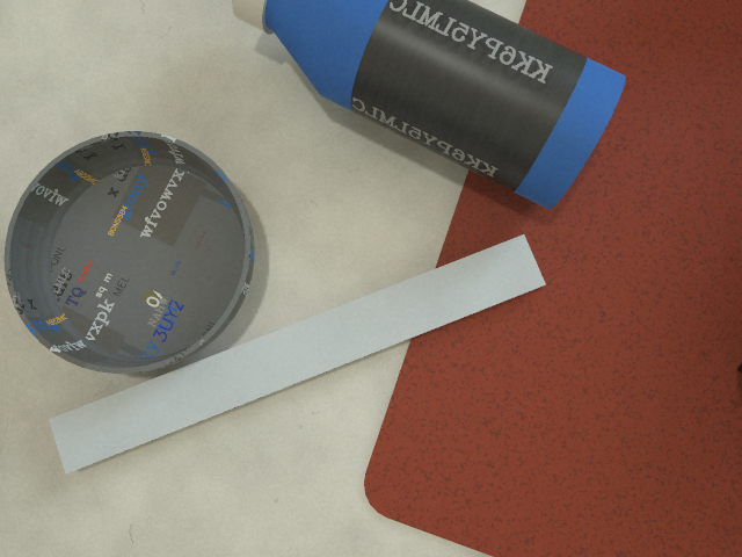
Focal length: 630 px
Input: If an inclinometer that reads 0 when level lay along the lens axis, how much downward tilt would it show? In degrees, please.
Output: 82 deg
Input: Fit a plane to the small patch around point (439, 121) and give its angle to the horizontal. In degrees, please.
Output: 58 deg
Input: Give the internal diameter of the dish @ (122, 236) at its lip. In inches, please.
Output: 3.4 inches
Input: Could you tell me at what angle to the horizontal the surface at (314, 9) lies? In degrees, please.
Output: 35 deg
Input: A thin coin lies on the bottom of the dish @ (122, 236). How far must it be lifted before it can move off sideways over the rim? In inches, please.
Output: 0.9 inches
